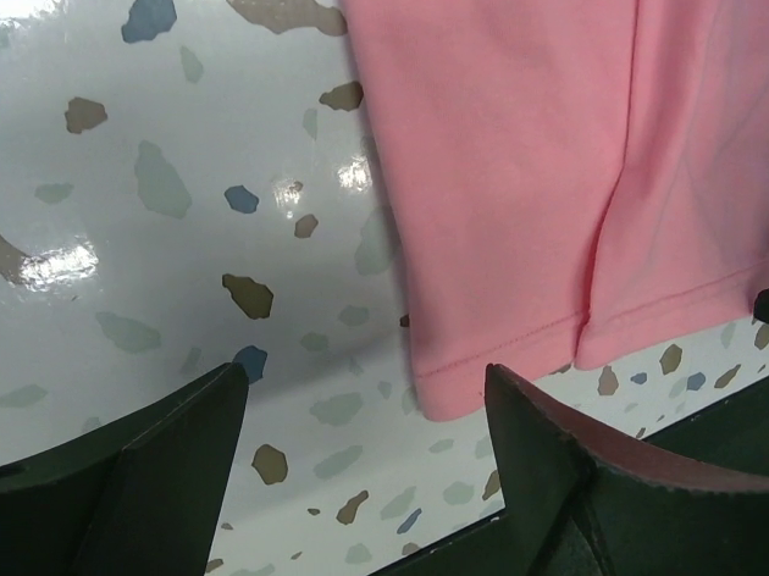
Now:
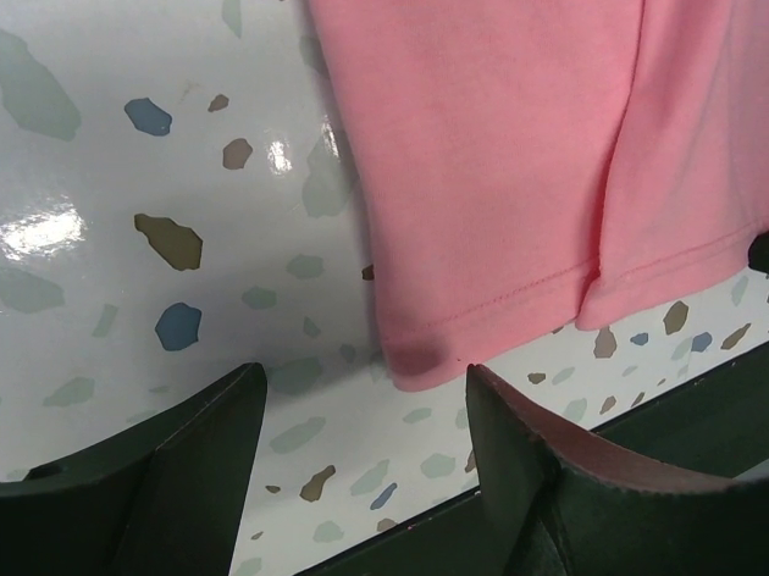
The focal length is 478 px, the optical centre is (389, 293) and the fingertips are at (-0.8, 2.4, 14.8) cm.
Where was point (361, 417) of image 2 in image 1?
[393, 447]
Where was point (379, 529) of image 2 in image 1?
[403, 552]
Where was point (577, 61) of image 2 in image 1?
[578, 146]
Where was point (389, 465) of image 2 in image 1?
[416, 491]
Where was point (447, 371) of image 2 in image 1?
[469, 404]
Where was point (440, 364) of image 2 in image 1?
[462, 397]
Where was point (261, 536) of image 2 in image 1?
[300, 556]
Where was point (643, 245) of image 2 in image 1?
[630, 292]
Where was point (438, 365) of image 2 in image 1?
[461, 398]
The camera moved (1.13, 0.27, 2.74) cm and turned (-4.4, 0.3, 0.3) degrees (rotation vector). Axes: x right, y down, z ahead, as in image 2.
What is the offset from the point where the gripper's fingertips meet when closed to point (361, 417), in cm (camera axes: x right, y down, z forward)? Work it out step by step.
Same point in image 1: (393, 447)
Lens distortion: small
With the camera's turn undone = (393, 447) rotated by (4.4, -0.3, -0.3) degrees = (391, 407)
Shift in x = 391 - 361 = 30 px
Pixels from centre = 391 - 389 = 2 px
Depth = (focal length * move right - pixels from centre * move ahead) / shift = (478 * 1.13 - 2 * 2.74) / 30 = (540.14 - 5.48) / 30 = 534.66 / 30 = 17.8 cm
Right of the camera = (x - centre x) * depth / focal length = (361 - 389) * 17.8 / 478 = -1.0 cm
Down from the camera = (y - centre y) * depth / focal length = (417 - 293) * 17.8 / 478 = 4.6 cm
From the fingertips = (right, down, depth) - fingertips = (-1.0, 4.6, 17.8) - (-0.8, 2.4, 14.8) = (-0.2, 2.2, 3.0) cm
Between the fingers? no
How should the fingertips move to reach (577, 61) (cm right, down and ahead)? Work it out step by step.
Same point in image 1: (578, 146)
Lens distortion: small
With the camera's turn undone = (578, 146) rotated by (4.4, -0.3, -0.3) degrees = (579, 104)
Shift in y = 104 - 61 = 43 px
Pixels from centre = 104 - 293 = -189 px
Depth = (focal length * move down - pixels from centre * move ahead) / shift = (478 * 0.27 - (-189) * 2.74) / 43 = (129.06 - (-517.86)) / 43 = 646.92 / 43 = 15.0 cm
Right of the camera: about 6.0 cm
Down from the camera: about -7.4 cm
From the fingertips = (right, down, depth) - fingertips = (6.0, -7.4, 15.0) - (-0.8, 2.4, 14.8) = (6.8, -9.8, 0.2) cm
Between the fingers? no
